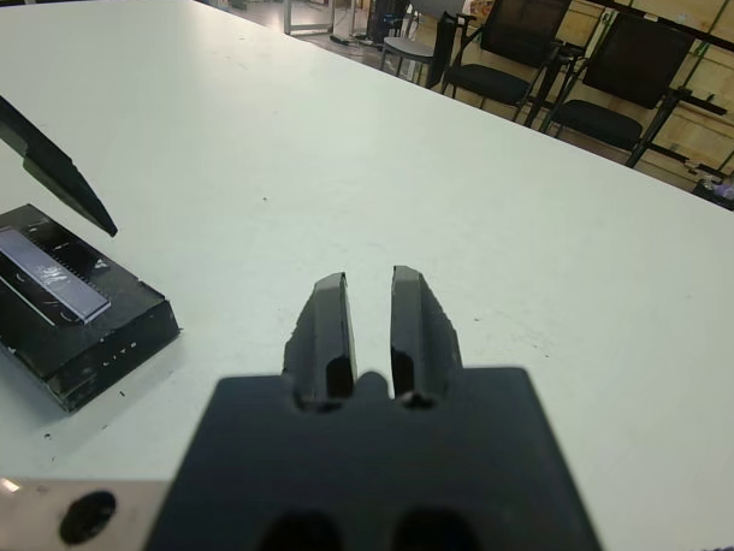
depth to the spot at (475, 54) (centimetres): 245
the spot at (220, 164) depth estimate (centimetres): 31
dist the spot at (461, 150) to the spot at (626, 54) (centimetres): 227
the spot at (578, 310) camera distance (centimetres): 24
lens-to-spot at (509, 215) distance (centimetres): 32
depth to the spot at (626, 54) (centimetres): 193
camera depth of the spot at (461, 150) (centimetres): 42
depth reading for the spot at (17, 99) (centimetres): 34
